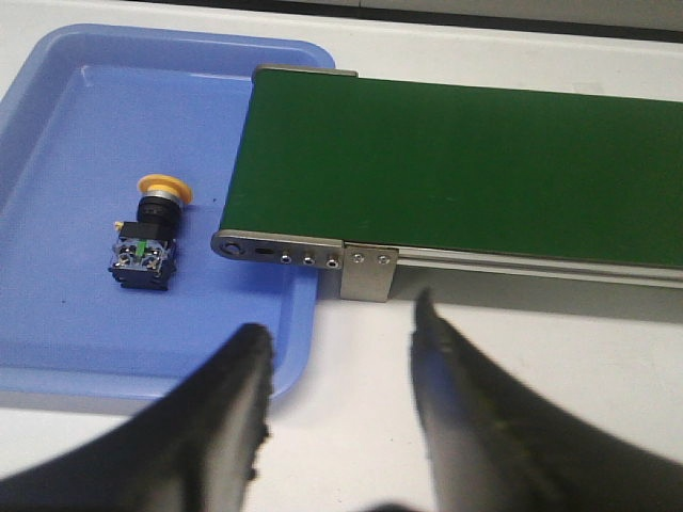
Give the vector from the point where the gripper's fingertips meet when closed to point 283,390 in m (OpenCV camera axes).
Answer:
(-0.034, 0.058, 0.192)

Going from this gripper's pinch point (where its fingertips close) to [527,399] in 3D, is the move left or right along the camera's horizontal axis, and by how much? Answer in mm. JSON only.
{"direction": "right", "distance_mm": 28}

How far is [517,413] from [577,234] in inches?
10.98

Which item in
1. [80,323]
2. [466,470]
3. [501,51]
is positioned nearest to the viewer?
[466,470]

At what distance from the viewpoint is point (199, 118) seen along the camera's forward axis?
45.6 cm

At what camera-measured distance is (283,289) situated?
0.37 m

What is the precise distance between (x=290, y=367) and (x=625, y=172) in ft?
0.83

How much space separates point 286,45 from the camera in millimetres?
468

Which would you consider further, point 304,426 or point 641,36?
point 641,36

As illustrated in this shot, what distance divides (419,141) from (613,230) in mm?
134

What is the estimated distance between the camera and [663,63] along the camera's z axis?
54.0 cm

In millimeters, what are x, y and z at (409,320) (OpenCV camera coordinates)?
(47, 60, 368)

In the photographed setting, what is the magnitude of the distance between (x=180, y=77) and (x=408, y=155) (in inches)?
9.77

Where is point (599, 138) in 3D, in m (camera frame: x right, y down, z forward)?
(0.179, -0.067, 0.370)

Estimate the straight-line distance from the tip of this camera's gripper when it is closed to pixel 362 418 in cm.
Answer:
22.8

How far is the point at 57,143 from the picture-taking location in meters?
0.43

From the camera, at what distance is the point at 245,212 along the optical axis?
32.2cm

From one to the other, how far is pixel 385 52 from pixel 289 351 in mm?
335

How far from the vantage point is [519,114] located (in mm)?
379

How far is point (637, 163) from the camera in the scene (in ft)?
1.18

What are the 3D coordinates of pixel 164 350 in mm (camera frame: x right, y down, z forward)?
(-114, 75, 342)

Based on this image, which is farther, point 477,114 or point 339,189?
point 477,114

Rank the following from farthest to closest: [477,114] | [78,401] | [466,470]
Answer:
[477,114]
[78,401]
[466,470]

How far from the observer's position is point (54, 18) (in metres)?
0.52

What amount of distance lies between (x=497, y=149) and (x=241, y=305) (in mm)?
205

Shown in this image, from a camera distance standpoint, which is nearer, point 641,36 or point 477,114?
point 477,114

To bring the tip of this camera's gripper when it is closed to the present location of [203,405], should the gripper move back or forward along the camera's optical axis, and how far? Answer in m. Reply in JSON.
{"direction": "back", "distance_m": 0.039}
